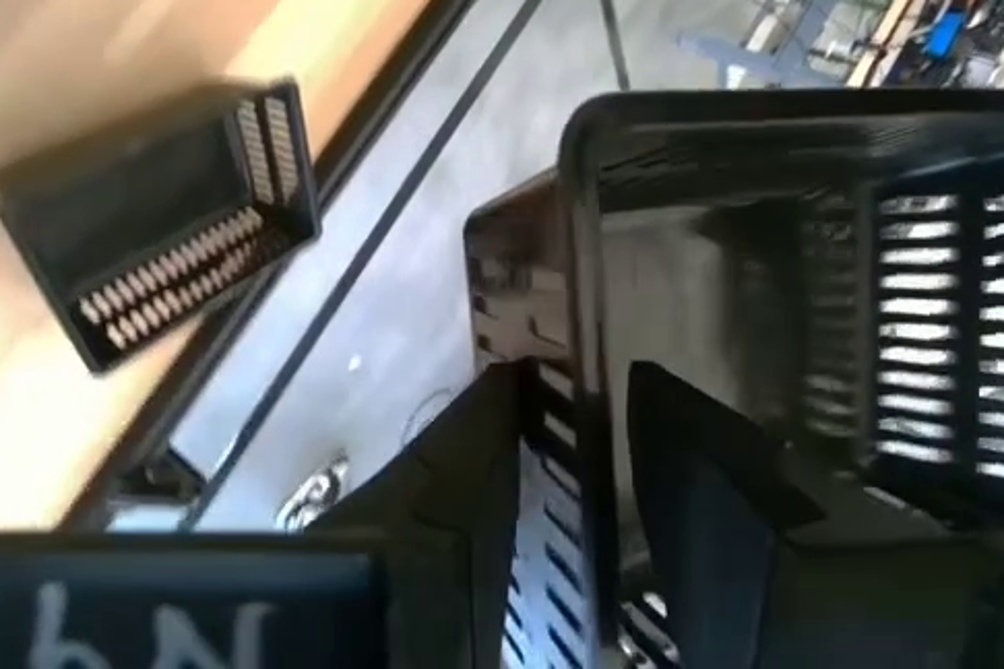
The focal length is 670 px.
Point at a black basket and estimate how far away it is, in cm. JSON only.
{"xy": [153, 211], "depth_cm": 38.8}
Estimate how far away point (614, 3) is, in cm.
261.5
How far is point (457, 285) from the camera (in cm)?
266.3
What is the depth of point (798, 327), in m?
0.220
